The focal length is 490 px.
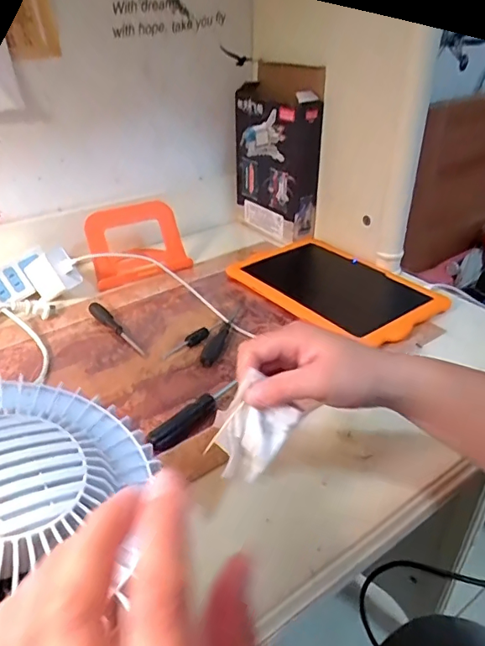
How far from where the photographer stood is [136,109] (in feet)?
2.40

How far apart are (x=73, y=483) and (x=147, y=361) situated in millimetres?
324

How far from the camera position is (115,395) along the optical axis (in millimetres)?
510

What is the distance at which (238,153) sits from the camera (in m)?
0.84

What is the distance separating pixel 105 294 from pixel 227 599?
0.58 m

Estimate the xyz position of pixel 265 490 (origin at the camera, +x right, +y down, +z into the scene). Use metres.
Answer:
(0.019, 0.137, 0.404)

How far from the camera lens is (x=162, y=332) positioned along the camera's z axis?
0.60 meters

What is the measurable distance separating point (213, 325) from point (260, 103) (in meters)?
0.37

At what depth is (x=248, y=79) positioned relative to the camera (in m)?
0.79

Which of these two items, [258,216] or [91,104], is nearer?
[91,104]

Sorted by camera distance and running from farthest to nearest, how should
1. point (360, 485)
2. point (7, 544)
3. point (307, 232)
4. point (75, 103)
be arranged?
point (307, 232), point (75, 103), point (360, 485), point (7, 544)

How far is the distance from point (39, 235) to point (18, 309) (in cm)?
14.8

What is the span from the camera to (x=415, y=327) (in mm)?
618

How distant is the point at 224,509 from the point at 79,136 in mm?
559

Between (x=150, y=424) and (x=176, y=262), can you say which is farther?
(x=176, y=262)

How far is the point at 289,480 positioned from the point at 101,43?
61.0 cm

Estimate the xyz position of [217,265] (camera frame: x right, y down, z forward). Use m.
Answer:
(-0.038, -0.088, 0.750)

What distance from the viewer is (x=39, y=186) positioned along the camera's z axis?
69.8 cm

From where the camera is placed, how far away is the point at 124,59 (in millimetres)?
689

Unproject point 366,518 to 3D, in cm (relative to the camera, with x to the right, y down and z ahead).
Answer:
(9.7, 15.3, 38.5)

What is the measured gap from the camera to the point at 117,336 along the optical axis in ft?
1.95

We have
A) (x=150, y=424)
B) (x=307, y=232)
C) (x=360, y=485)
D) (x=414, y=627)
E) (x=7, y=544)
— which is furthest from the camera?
(x=307, y=232)

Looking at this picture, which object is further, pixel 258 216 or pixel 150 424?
pixel 258 216
